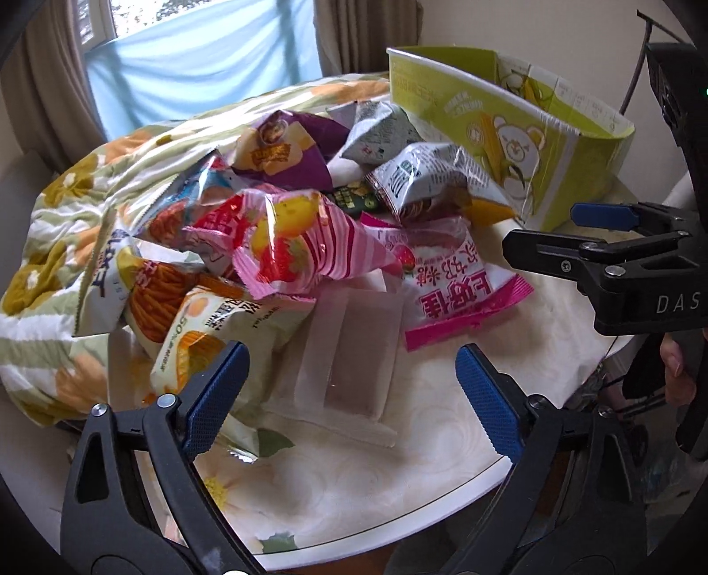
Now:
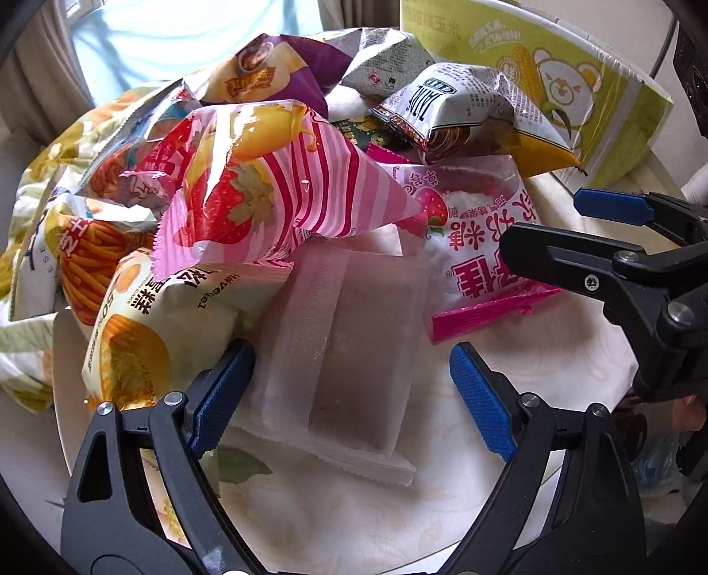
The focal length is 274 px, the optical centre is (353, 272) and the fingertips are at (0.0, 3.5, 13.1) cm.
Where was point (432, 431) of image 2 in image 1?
[410, 412]
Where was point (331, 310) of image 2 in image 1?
[338, 328]
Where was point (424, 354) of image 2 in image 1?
[401, 359]
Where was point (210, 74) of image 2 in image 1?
[236, 142]
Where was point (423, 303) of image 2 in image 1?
[399, 322]
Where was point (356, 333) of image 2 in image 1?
[355, 344]
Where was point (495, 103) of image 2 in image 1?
[452, 177]
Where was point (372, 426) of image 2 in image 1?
[367, 405]
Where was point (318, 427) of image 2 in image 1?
[330, 406]
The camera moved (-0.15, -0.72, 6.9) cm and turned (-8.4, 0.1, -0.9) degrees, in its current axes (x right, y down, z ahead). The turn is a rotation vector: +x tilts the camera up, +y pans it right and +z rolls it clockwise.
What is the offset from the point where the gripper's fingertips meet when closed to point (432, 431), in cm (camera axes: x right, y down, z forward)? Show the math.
In image 1: (410, 412)
Lens distortion: noticeable, but triangulation still works here
Corrected for the turn = (410, 412) rotated by (8.4, -0.1, 0.9) degrees = (404, 365)
Disparity in y = 365 - 431 = -66 px
Pixels from centre = 365 - 272 = 93 px
Depth = (focal length * move down - pixels from centre * move ahead) / disparity = (274 * (-0.72) - 93 * 6.9) / (-66) = (-197.28 - 641.7) / (-66) = -838.98 / (-66) = 12.7 cm
Right of the camera: about 4.3 cm
Down from the camera: about 8.7 cm
Offset = (right, down, depth) - fingertips = (4.3, 8.7, 12.7) - (0.0, 3.5, 13.1) = (4.3, 5.2, -0.4) cm
Between the fingers? no
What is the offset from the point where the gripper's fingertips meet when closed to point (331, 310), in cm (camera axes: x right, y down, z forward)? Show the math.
In image 1: (338, 328)
Lens distortion: small
Corrected for the turn = (338, 328) rotated by (8.4, -0.1, 0.9) degrees = (337, 287)
Disparity in y = 287 - 310 = -23 px
Pixels from centre = 287 - 272 = 15 px
Depth = (focal length * move down - pixels from centre * move ahead) / disparity = (274 * (-0.72) - 15 * 6.9) / (-23) = (-197.28 - 103.5) / (-23) = -300.78 / (-23) = 13.1 cm
Right of the camera = (x - centre x) * depth / focal length = (331 - 353) * 13.1 / 274 = -1.1 cm
Down from the camera = (y - centre y) * depth / focal length = (310 - 272) * 13.1 / 274 = 1.8 cm
Offset = (right, down, depth) - fingertips = (-1.1, 1.8, 13.1) - (0.0, 3.5, 13.1) = (-1.1, -1.7, 0.0) cm
Between the fingers? maybe
